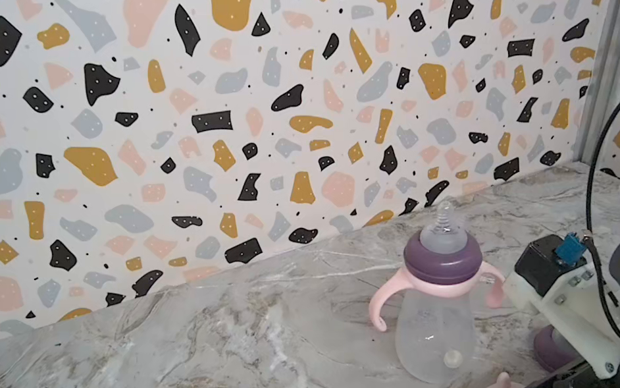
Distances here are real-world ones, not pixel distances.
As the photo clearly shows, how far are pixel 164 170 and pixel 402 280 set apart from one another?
0.343 metres

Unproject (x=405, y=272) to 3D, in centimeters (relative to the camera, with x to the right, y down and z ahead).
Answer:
(8.5, 6.9, 39.5)

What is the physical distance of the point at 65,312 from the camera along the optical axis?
0.592 metres

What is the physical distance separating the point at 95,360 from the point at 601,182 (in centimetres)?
80.8

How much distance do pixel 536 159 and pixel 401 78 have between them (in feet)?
1.137

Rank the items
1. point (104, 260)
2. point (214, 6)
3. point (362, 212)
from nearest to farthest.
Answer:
point (214, 6)
point (104, 260)
point (362, 212)

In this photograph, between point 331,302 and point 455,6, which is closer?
point 331,302

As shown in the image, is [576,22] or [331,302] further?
[576,22]

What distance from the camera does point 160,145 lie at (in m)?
0.565

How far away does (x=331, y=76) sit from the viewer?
0.627m

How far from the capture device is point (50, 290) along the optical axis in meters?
0.572

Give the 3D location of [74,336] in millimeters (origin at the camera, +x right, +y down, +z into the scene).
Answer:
(-307, 175, 543)

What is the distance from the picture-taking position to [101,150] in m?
0.540

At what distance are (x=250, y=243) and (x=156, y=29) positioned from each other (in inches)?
11.70

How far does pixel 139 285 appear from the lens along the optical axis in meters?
0.620

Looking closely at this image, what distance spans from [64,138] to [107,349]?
243 millimetres

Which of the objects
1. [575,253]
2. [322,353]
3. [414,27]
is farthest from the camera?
[414,27]

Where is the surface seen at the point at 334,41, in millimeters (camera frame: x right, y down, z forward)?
(30, -181, 609)

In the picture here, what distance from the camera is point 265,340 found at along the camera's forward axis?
0.514 m

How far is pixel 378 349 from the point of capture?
1.602ft

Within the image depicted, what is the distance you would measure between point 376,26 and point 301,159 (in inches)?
7.56

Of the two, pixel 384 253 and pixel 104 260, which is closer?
pixel 104 260

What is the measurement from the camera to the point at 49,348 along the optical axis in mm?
531
